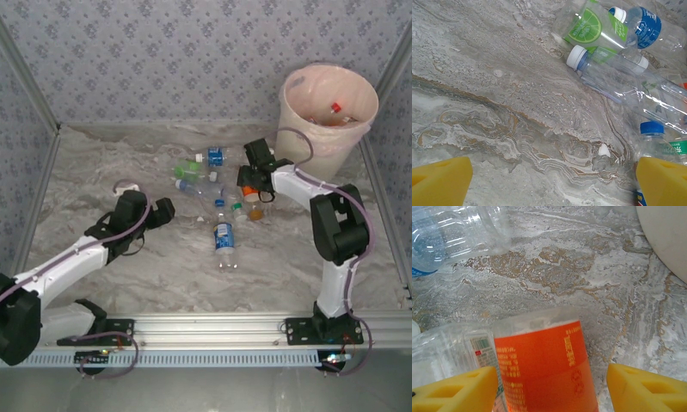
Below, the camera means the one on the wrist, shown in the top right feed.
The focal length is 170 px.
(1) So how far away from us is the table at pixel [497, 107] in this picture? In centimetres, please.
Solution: about 19.5 centimetres
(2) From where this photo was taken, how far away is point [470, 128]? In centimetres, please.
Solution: about 17.7 centimetres
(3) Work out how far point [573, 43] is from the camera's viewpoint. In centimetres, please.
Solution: about 25.5 centimetres
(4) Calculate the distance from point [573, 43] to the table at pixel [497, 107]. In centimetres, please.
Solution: about 14.8 centimetres
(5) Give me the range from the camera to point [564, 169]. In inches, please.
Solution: about 8.2 inches
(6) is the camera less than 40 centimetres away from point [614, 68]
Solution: yes
